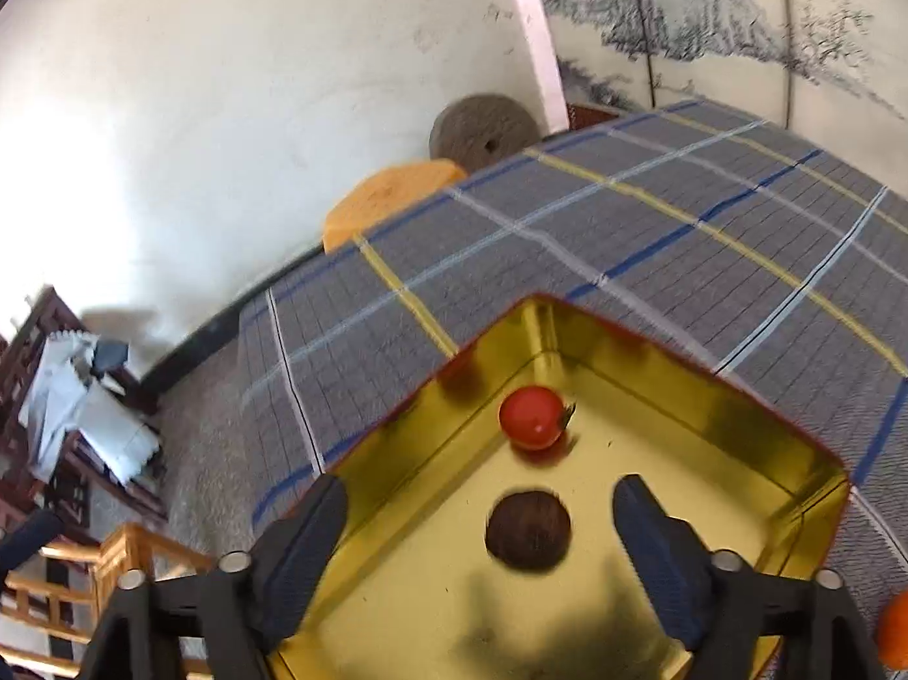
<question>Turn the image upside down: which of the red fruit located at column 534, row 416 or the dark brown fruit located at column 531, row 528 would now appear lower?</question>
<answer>the red fruit</answer>
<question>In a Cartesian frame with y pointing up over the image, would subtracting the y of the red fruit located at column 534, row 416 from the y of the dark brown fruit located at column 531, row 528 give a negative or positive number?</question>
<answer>negative</answer>
